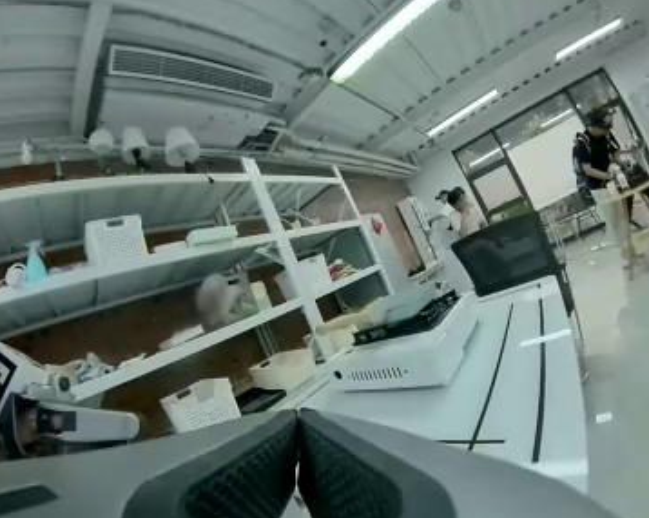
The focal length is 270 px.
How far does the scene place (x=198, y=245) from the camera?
1.24 metres

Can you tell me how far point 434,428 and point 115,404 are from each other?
65.49 inches

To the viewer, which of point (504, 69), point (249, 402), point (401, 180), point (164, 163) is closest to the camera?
point (249, 402)

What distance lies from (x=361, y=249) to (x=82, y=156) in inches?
93.29

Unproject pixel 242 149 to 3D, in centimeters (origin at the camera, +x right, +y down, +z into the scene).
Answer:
(-78.2, -106.6, 247.0)

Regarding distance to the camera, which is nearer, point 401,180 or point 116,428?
point 116,428

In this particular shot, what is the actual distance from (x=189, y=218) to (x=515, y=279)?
6.831ft

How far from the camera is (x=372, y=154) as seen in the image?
3.93 meters

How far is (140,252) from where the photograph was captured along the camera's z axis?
1.06 m

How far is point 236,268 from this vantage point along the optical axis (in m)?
2.02

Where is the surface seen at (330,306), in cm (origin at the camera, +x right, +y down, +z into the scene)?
(6.4, 46.8, 263.1)

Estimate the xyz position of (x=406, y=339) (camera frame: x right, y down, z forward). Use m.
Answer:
(0.161, 0.155, 0.508)

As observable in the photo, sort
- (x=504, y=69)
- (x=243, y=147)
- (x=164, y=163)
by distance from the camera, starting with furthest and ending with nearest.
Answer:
1. (x=504, y=69)
2. (x=243, y=147)
3. (x=164, y=163)

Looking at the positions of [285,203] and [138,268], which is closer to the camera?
[138,268]

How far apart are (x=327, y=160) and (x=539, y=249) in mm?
2626

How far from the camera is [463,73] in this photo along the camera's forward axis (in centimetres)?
318.0

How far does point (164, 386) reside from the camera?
1.40m

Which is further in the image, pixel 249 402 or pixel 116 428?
pixel 249 402

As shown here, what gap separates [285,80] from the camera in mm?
2285

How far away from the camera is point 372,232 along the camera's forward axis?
2.53 meters

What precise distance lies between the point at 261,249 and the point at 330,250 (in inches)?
38.85

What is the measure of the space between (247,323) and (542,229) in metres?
1.52

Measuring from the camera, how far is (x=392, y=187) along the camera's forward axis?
5.21m
